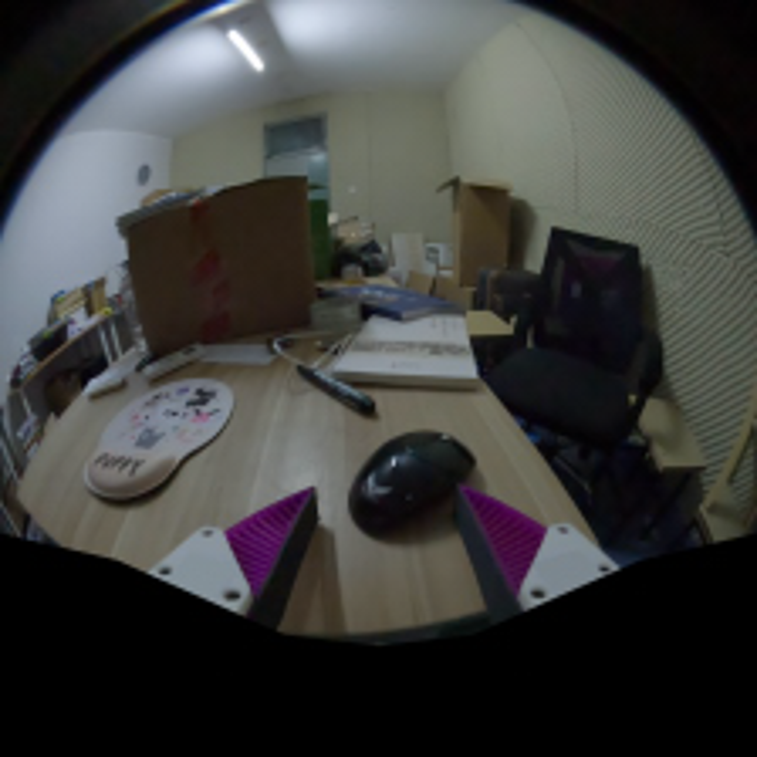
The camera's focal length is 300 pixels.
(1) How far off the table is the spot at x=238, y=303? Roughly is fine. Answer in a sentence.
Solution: Its height is 7 centimeters.
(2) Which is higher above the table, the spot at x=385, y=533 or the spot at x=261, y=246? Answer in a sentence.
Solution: The spot at x=261, y=246 is higher.
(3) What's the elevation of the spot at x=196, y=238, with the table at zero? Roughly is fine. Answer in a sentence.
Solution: Its height is 23 centimeters.
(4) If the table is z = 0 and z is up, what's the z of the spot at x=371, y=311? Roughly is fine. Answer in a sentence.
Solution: Its height is 2 centimeters.
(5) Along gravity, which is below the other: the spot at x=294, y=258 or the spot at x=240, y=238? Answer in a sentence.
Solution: The spot at x=294, y=258 is lower.
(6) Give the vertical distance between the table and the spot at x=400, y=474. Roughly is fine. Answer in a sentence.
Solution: Its height is 3 centimeters.
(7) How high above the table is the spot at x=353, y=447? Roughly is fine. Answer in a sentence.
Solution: Its height is 0 centimeters.
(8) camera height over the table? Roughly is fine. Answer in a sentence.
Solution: It's 18 centimeters up.
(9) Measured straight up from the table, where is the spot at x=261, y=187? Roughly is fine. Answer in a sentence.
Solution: Its height is 30 centimeters.
